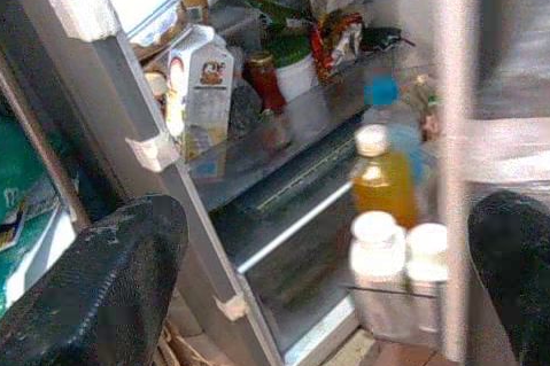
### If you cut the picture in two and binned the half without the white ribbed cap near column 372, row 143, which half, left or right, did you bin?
left

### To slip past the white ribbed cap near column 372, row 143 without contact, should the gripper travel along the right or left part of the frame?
left

